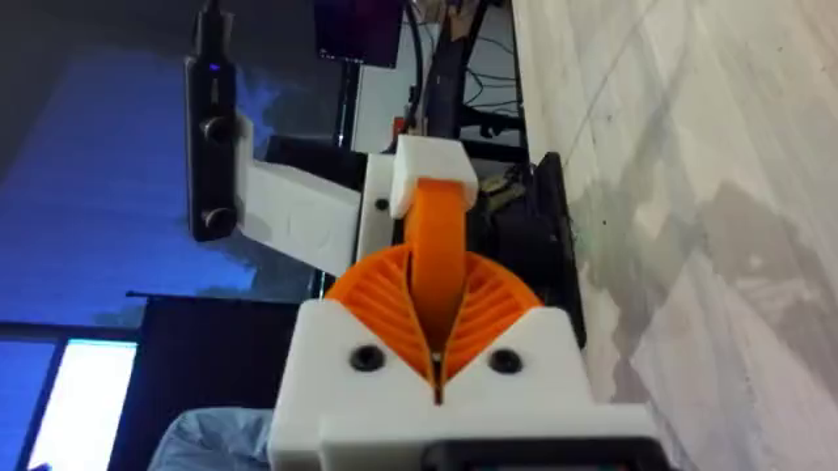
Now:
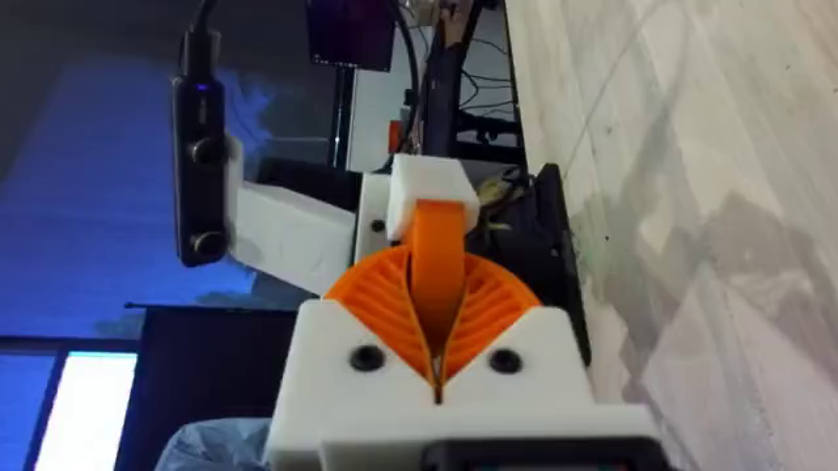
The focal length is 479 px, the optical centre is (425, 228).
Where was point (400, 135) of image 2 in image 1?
[403, 129]
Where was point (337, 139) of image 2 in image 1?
[341, 134]
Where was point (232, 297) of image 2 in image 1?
[233, 290]
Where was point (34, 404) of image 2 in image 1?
[34, 391]
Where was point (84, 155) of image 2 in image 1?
[89, 144]
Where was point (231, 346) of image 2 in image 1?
[230, 336]
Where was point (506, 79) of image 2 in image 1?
[510, 77]
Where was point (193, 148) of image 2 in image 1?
[205, 126]
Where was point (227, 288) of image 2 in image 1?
[227, 282]
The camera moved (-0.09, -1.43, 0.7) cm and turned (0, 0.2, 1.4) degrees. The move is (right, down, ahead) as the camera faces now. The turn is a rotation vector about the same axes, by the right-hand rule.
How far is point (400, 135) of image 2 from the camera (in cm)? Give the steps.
Match in image 1: (403, 129)
Lens distortion: small
Corrected for the turn = (403, 129) rotated by (0, -0.2, -1.4) degrees = (399, 130)
Shift in y = 130 − 135 = -5 px, too small to triangulate
Depth ≈ 222.4 cm
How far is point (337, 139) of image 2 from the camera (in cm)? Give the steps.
Match in image 1: (341, 134)
Lens distortion: small
Corrected for the turn = (341, 134) rotated by (0, -0.2, -1.4) degrees = (337, 136)
Shift in y = 136 − 139 = -3 px, too small to triangulate
Depth ≈ 244.2 cm
